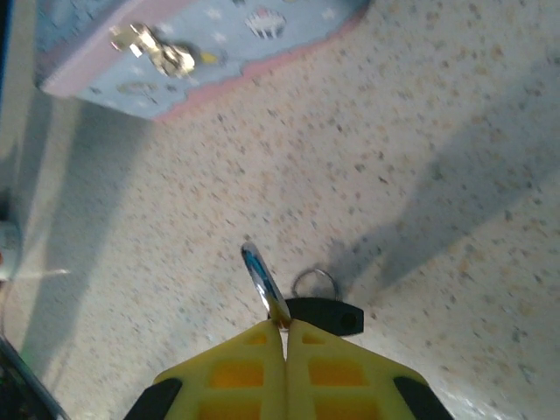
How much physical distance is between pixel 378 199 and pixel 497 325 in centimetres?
6.0

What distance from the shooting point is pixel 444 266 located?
4.79 inches

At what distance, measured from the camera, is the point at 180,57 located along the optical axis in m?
0.159

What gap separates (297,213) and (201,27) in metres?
0.092

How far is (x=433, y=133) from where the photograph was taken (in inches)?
5.03

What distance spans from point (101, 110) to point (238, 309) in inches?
9.26

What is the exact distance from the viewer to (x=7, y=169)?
476 mm

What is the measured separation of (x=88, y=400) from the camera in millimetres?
277

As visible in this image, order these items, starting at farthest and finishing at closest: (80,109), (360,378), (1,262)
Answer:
1. (1,262)
2. (80,109)
3. (360,378)

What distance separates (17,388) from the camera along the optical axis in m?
0.362

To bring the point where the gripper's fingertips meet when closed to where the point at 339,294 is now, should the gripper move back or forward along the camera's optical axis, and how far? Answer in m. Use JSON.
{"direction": "forward", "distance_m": 0.054}

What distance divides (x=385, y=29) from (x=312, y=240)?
9.5cm

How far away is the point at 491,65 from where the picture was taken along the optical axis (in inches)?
4.62

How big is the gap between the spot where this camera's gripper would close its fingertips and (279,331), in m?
0.010

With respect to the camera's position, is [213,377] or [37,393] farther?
[37,393]

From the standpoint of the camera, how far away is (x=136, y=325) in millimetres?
243

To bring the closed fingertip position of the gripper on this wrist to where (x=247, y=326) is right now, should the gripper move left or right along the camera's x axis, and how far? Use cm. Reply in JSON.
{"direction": "left", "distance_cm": 1.9}

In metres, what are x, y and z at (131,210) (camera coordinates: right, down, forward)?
(-0.113, -0.002, 0.258)

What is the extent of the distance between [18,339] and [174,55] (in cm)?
40.9

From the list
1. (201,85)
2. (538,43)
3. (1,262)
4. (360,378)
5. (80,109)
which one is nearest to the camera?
(360,378)

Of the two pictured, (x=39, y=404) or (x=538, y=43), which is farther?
(x=39, y=404)

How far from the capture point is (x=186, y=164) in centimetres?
22.0

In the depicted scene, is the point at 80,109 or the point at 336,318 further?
the point at 80,109

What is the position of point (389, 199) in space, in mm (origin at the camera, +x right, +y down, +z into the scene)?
(43, -5, 136)

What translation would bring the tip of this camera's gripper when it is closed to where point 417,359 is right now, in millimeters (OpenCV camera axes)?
(49, 19, 32)

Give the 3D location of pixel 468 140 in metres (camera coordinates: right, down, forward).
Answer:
(0.066, -0.026, 0.120)

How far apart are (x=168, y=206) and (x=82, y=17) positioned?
114 millimetres
